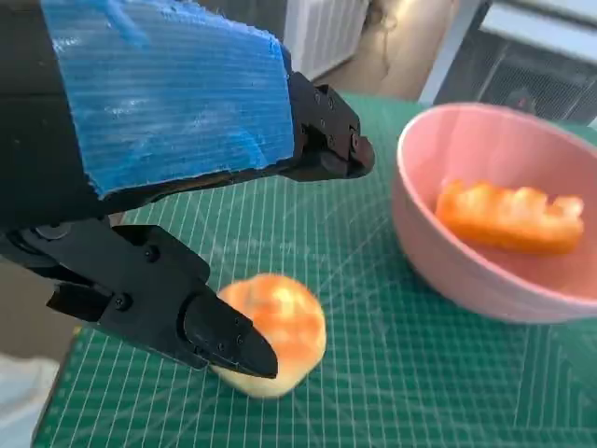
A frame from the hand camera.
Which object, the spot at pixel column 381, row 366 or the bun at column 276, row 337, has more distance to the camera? Farther: the spot at pixel column 381, row 366
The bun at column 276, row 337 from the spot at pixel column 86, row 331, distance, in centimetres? About 13.4 centimetres, straight-line.
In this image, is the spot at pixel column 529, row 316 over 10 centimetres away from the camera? Yes.
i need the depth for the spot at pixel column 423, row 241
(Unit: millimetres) That's 234 millimetres.
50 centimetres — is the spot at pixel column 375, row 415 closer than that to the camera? Yes.
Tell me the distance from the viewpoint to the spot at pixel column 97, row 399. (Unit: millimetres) 217 millimetres.
